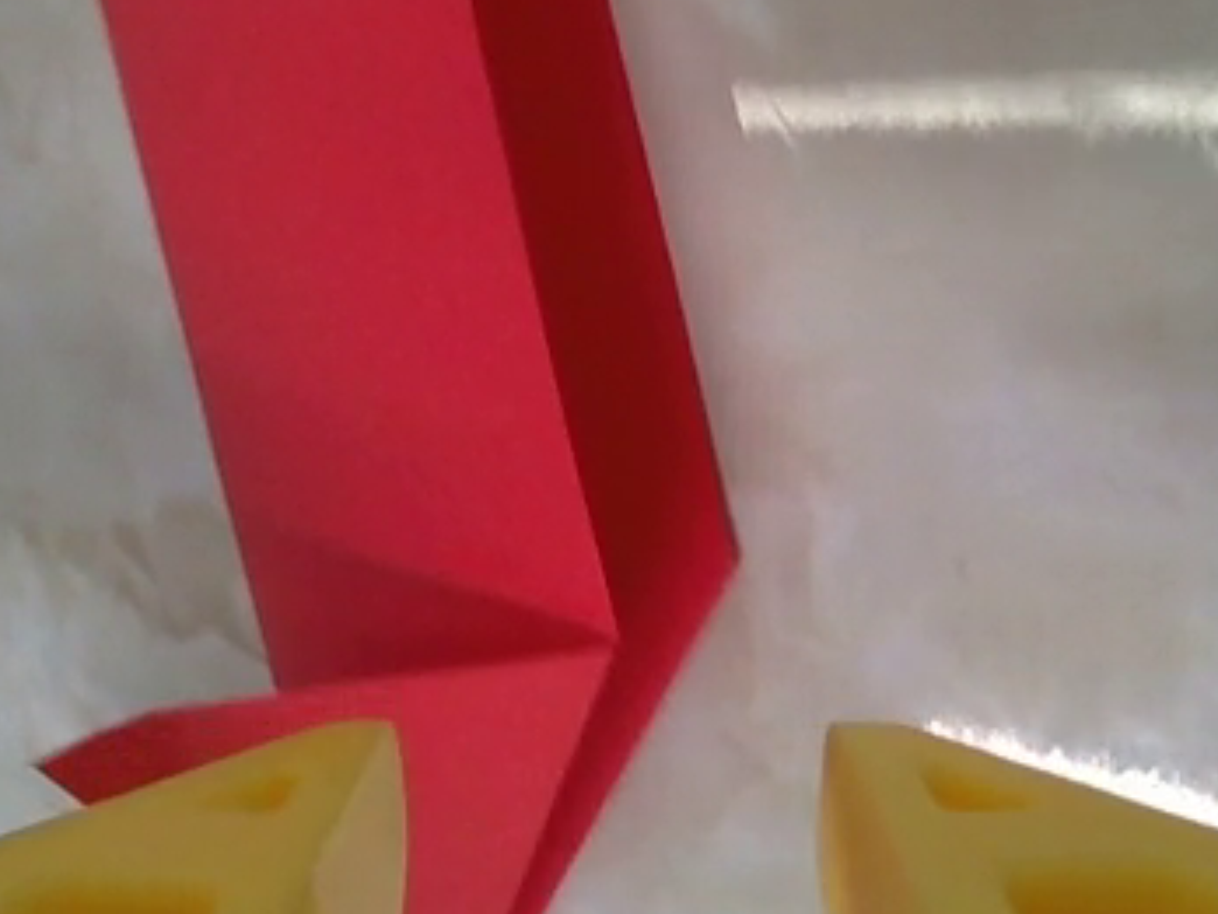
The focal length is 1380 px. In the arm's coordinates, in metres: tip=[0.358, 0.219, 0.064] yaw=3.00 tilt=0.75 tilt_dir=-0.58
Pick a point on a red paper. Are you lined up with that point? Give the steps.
Red paper: at (369, 57)
Going straight down, the gripper lands at: (969, 564)
Offset right in the image ≈ -0.075 m
Offset up in the image ≈ 0.048 m
Image right, in the arm's axes = (cos(yaw), sin(yaw)) = (cos(3.00), sin(3.00)) = (-0.990, 0.141)
Image up, in the arm's axes = (-sin(yaw), cos(yaw)) = (-0.141, -0.990)
Move = offset right * image right + offset up * image up = -0.075 * (-0.990, 0.141) + 0.048 * (-0.141, -0.990) = (0.067, -0.058) m
New position = tip + move = (0.358, 0.219) + (0.067, -0.058) = (0.425, 0.161) m
Length of the move = sqrt(0.067^2 + (-0.058)^2) = 0.089 m
Lined up (within 0.02 m)? 0.089 >= 0.02, so no
